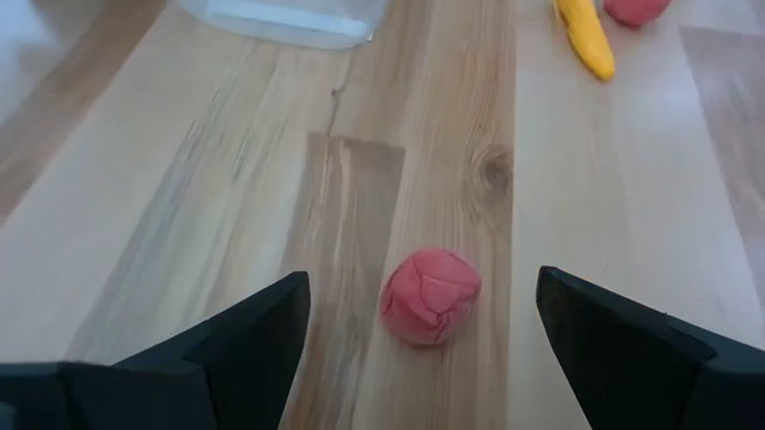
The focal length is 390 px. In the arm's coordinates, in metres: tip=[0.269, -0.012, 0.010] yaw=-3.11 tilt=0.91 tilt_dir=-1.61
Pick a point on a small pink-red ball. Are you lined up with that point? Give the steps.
Small pink-red ball: pixel (430, 295)
Spot straight below the gripper: (422, 286)
Gap right in the picture ≈ 0.002 m
Gap up in the picture ≈ -0.003 m
Picture right, in the arm's axes = (cos(yaw), sin(yaw)) = (cos(-3.11), sin(-3.11)) = (-1.000, -0.032)
Picture up, in the arm's axes = (-sin(yaw), cos(yaw)) = (0.032, -1.000)
Move = gap right · picture right + gap up · picture up = 0.002 · (-1.000, -0.032) + (-0.003) · (0.032, -1.000) = (-0.002, 0.003) m
New position = tip + move = (0.269, -0.012) + (-0.002, 0.003) = (0.267, -0.009) m
Distance to move = √((-0.002)² + 0.003²) = 0.004 m
Lined up (within 0.02 m)? 0.004 < 0.02, so yes
